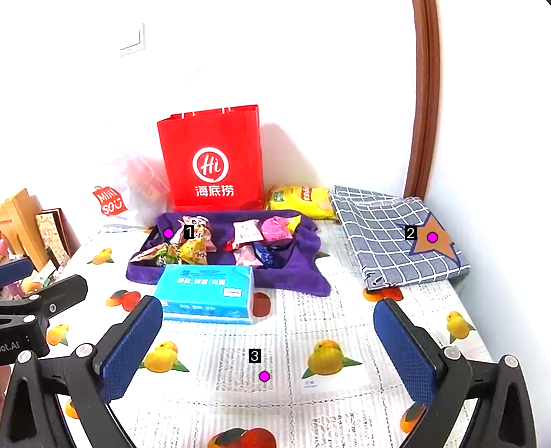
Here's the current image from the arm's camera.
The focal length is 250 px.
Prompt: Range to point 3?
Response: 29.3 cm

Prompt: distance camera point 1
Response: 56.5 cm

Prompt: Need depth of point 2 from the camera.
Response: 49.9 cm

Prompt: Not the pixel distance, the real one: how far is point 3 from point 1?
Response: 41.0 cm

